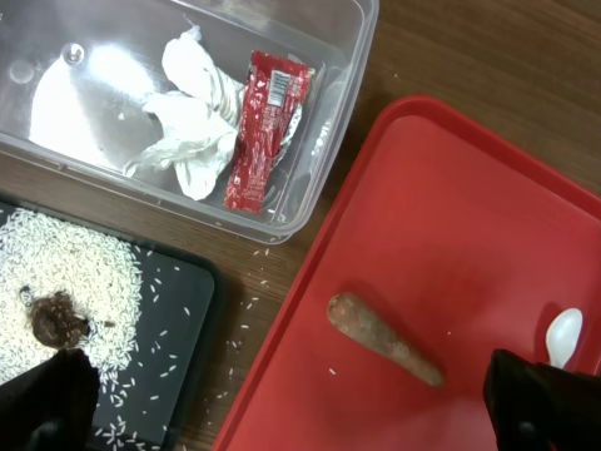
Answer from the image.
Distance from camera to the spot at pixel (487, 238): does it exceed 0.7 m? Write 1 for yes and 0 for no.
=> 0
Please identify which of the spot at pixel (452, 51) and the spot at pixel (103, 74) is nearest the camera.
=> spot at pixel (103, 74)
From this vantage point, how far off is the spot at pixel (364, 372)? (Unit: m) Just the number.
=> 0.360
Checking: how far is the spot at pixel (536, 68) from my camera right now? (Unit: m) Just the number.
=> 0.411
Where along the depth axis is the spot at pixel (212, 378), counting from the camera? (Unit: m) Just the number.
=> 0.340
The spot at pixel (272, 213) — depth? (Unit: m) Just the number.
=> 0.349
What's the 3D distance the spot at pixel (364, 372) to the spot at pixel (212, 378)? (Unit: m) Just the number.
=> 0.133
